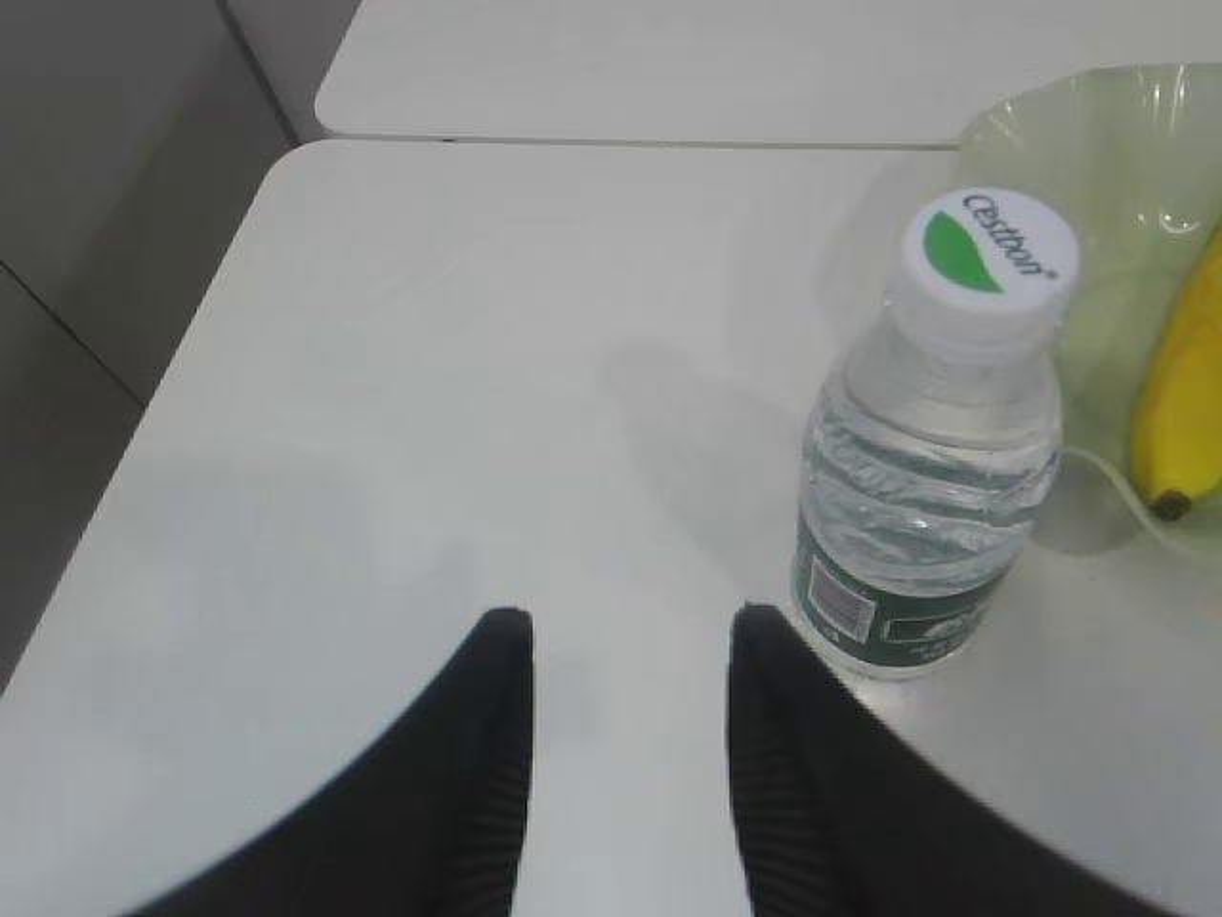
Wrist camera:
Teleop here, how wide is the bottle located at 930,447 so I can set the jaws? Tell me briefly. -> About 54 mm.
